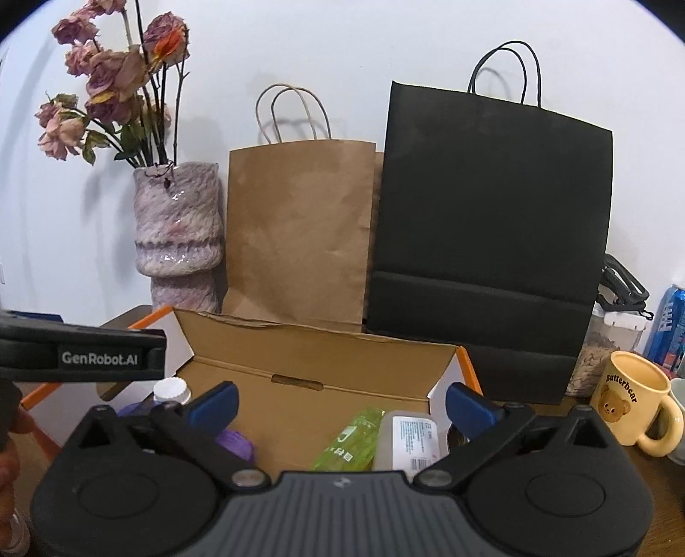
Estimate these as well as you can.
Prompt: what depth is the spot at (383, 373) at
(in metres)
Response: 0.32 metres.

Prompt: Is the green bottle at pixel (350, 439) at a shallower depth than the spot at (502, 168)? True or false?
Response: True.

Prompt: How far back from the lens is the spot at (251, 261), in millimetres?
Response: 400 millimetres.

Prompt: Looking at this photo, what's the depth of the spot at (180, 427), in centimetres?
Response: 7 centimetres.

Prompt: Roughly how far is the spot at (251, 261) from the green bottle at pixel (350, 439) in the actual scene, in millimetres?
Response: 269 millimetres.

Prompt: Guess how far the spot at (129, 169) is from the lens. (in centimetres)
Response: 46 centimetres.

